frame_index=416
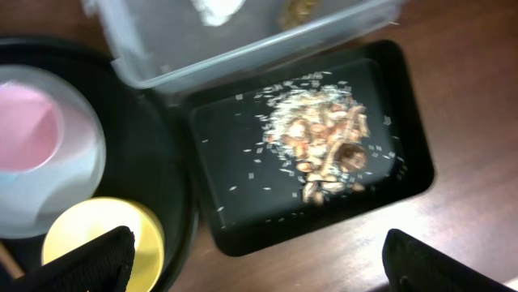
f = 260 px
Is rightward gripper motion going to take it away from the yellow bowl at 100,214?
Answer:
Yes
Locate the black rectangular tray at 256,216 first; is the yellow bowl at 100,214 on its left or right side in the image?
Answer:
Left
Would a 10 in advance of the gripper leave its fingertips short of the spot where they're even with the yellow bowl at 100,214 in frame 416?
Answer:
No
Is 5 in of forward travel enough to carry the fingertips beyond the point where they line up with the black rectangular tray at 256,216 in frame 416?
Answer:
No
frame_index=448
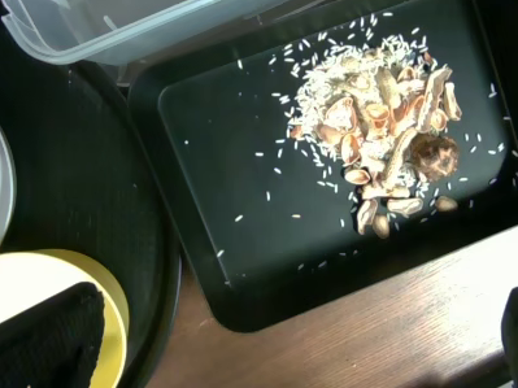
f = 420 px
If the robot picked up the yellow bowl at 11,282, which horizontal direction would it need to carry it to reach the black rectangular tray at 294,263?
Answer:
Right
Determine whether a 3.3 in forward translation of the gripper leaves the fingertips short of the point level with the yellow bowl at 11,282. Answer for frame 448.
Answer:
Yes
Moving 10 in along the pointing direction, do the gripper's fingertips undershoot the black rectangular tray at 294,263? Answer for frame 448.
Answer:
No
